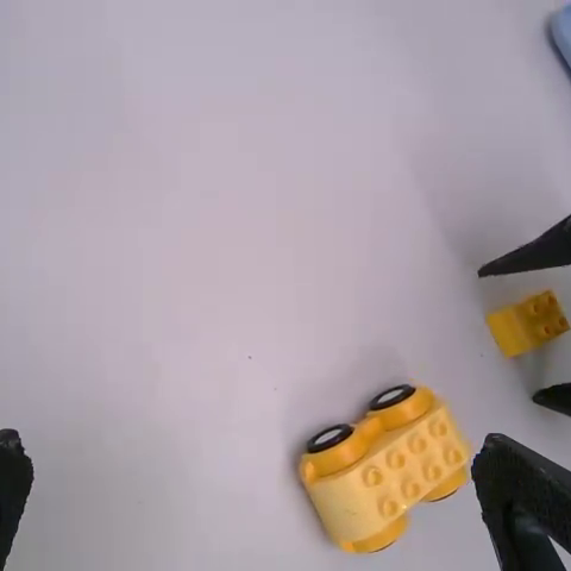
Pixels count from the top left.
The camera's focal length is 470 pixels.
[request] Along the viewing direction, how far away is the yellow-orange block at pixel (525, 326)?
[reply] Depth: 31.3 cm.
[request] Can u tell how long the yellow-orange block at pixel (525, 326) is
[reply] It comes to about 5.1 cm.
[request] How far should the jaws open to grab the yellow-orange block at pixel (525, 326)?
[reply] Close to 3.1 cm.
